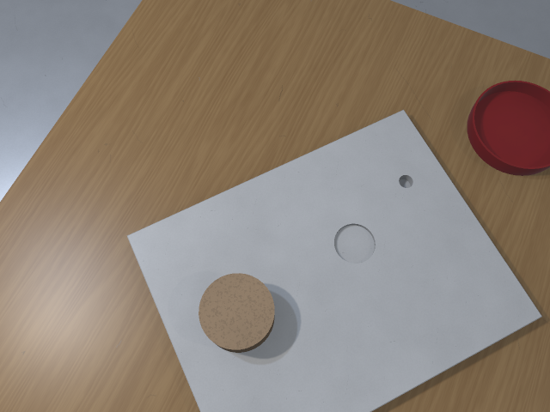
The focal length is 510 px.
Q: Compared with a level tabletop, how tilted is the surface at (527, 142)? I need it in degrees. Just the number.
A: 0
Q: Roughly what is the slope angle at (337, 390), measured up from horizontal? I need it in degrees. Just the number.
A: 0
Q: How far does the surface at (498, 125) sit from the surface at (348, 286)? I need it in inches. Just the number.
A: 6
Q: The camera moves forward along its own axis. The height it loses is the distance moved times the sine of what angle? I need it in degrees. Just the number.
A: 70
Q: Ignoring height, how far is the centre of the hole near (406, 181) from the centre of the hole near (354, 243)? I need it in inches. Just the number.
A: 2
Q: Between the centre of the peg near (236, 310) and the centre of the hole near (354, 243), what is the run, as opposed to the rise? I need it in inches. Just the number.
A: 3
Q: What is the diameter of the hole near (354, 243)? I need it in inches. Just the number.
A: 1
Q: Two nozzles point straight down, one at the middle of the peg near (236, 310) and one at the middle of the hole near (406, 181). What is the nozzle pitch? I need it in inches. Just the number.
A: 5
